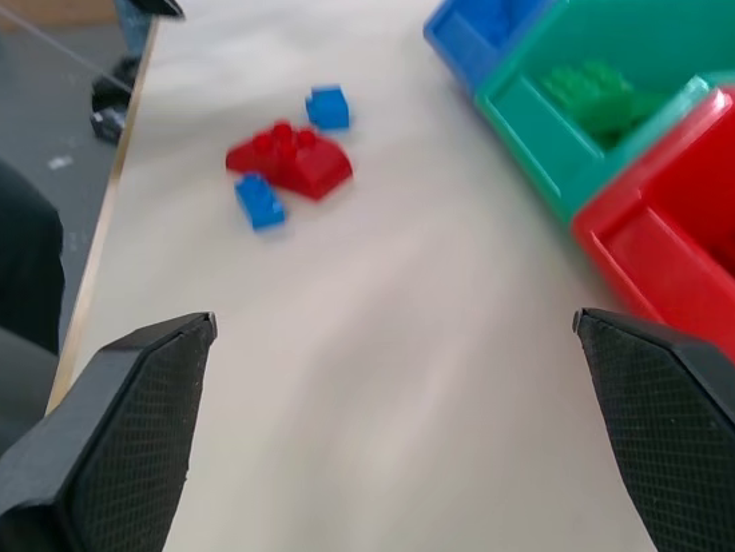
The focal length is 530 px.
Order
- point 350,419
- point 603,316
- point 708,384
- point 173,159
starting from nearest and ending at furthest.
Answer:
point 708,384 < point 603,316 < point 350,419 < point 173,159

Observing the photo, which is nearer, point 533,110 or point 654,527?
point 654,527

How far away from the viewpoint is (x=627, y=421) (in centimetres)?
8.3

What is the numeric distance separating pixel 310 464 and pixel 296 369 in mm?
37

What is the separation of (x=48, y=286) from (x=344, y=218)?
0.498 m

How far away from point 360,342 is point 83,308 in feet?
0.373

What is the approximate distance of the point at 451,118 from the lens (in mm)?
328

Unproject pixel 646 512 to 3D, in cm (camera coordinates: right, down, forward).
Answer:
(4.1, 3.5, 7.7)

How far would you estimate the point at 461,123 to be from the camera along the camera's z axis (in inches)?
12.66

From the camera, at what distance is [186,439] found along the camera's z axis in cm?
8.6

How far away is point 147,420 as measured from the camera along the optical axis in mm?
71

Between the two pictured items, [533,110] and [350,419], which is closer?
[350,419]

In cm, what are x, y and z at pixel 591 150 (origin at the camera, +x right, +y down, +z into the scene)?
(8.8, -5.0, 20.8)

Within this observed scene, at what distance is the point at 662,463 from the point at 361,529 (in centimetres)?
9.2

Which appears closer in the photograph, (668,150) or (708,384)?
(708,384)

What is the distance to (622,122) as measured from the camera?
0.241 m

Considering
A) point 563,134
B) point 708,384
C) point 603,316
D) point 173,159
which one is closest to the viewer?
point 708,384

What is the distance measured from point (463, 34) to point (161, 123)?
0.196 metres

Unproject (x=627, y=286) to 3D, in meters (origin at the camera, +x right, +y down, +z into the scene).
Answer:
(0.085, 0.003, 0.171)

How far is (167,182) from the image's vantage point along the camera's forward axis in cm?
28.2

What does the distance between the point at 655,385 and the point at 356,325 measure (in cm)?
13.3

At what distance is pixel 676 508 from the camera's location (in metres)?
0.070

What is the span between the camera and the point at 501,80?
0.884 ft
